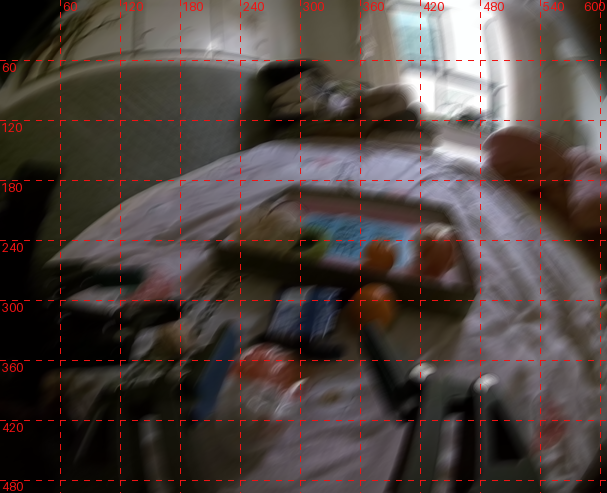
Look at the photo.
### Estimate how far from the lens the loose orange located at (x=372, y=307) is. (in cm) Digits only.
17.3

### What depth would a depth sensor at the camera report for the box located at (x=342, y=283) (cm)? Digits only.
21.5

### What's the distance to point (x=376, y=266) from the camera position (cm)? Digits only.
23.6

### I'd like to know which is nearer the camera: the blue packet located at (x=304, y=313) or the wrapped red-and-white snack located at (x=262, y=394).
wrapped red-and-white snack

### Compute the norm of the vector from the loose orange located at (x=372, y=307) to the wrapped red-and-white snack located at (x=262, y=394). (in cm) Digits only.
10.6

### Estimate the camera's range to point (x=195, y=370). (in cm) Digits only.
7.5

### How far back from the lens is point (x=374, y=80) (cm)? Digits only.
187.7

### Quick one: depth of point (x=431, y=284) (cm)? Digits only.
17.9

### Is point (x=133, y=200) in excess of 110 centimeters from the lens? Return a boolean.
False

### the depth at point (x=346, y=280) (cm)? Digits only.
21.1

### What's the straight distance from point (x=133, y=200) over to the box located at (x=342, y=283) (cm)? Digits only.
67.4

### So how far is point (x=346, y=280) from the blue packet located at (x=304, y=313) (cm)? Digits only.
5.9

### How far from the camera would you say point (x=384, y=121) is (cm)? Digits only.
100.9

